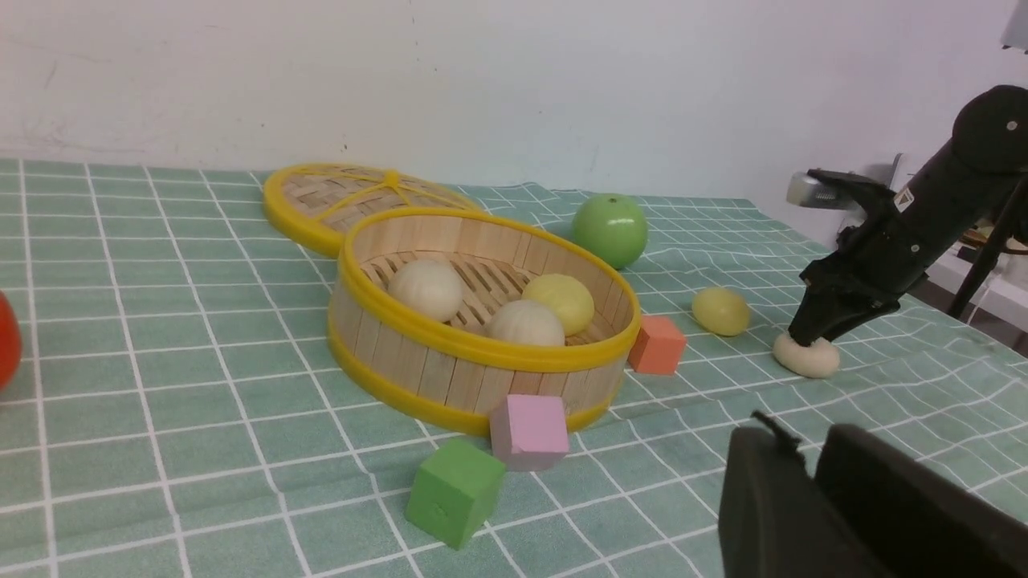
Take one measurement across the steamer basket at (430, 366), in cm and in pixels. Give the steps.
True span ≈ 19.3 cm
Opposite edges: (336, 284), (623, 364)
Apparent span = √((623 − 336)² + (364 − 284)²) = 298 px
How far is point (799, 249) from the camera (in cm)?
101.0
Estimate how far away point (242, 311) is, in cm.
48.4
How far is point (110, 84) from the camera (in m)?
0.628
